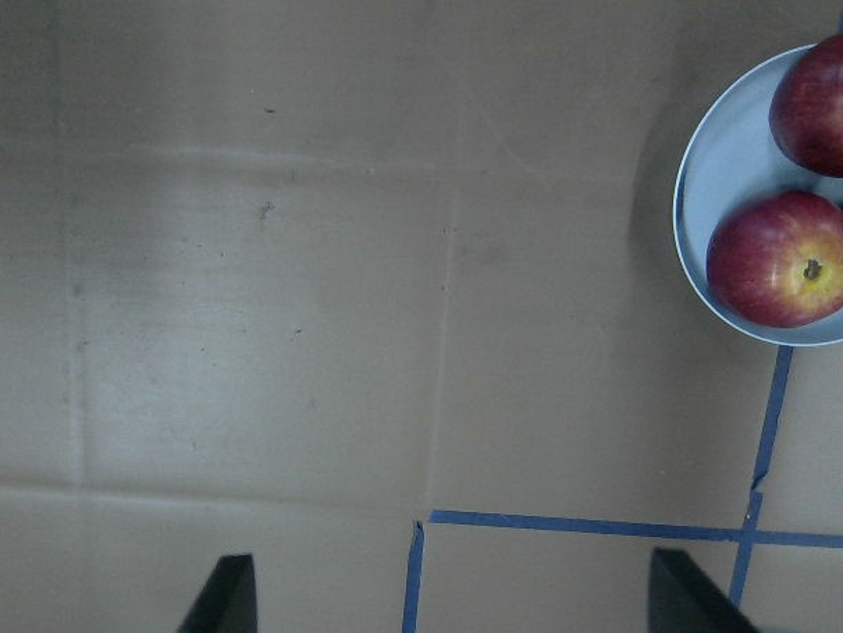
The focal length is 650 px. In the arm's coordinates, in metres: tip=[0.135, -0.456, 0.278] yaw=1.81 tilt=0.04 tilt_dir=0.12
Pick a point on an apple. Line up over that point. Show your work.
Apple: pixel (776, 249)
Where the gripper would land: (423, 360)
Gap right in the image ≈ 0.193 m
Gap up in the image ≈ 0.070 m
Image right, in the arm's axes = (cos(yaw), sin(yaw)) = (cos(1.81), sin(1.81)) = (-0.237, 0.972)
Image up, in the arm's axes = (-sin(yaw), cos(yaw)) = (-0.972, -0.237)
Move = gap right × image right + gap up × image up = 0.193 × (-0.237, 0.972) + 0.070 × (-0.972, -0.237) = (-0.114, 0.171) m
Goal = tip + move = (0.135, -0.456) + (-0.114, 0.171) = (0.021, -0.285) m
Length of the move = √((-0.114)² + 0.171²) = 0.206 m
Lined up to begin with (within 0.02 m)? 0.206 ≥ 0.02, so no
